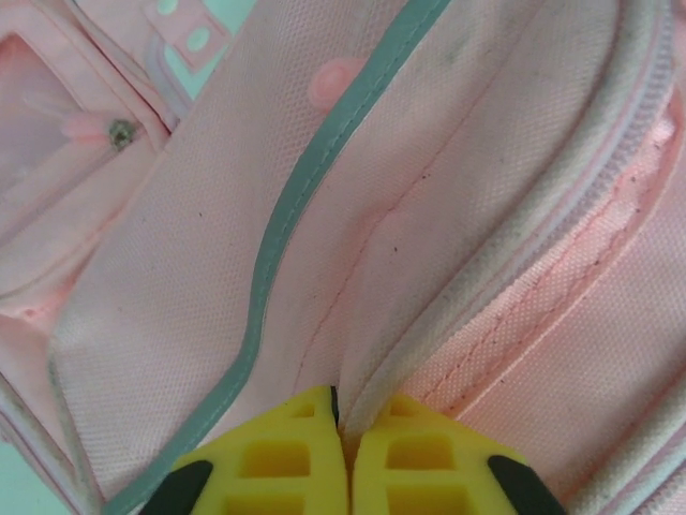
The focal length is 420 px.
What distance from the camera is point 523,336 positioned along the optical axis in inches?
3.25

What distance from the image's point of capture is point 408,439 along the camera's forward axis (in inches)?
2.79

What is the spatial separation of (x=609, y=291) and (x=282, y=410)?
0.07 m

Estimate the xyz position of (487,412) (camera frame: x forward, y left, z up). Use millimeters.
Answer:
(86, -30, -32)

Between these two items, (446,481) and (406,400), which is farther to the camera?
(406,400)

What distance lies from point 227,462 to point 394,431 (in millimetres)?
28

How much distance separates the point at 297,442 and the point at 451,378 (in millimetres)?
32

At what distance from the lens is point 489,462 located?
0.06 m

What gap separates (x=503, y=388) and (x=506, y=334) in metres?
0.01

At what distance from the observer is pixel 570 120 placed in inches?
2.71

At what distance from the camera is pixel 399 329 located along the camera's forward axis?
0.07 metres

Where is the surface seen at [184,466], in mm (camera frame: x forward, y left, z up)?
(62, 24, -31)

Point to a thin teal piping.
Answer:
(289, 215)

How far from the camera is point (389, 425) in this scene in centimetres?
7.4

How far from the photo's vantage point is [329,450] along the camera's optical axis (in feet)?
0.22

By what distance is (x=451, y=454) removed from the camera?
66 millimetres

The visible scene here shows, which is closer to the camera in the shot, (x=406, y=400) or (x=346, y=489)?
(x=346, y=489)
